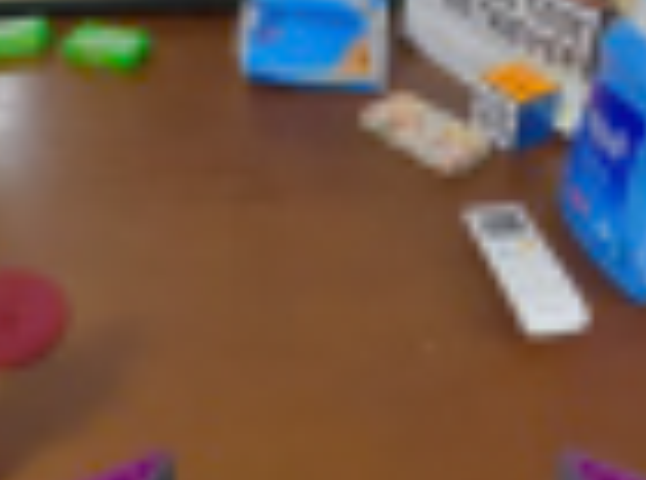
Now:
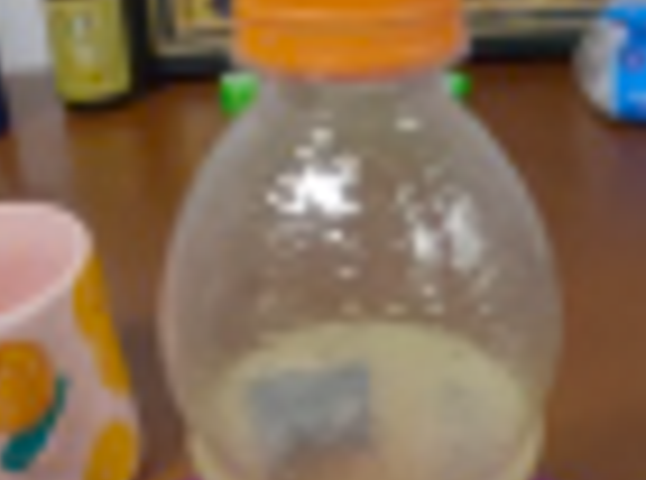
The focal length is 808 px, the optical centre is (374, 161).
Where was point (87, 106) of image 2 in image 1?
out of view
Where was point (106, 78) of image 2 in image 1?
out of view
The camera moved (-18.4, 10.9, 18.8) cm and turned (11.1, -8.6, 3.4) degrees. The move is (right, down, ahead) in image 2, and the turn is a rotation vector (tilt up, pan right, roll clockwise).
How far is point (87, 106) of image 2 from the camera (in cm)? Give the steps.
In image 1: out of view, so can't triangulate
Estimated depth ~ 67.0 cm
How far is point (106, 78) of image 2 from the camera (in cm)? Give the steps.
In image 1: out of view, so can't triangulate
Estimated depth ~ 65.1 cm
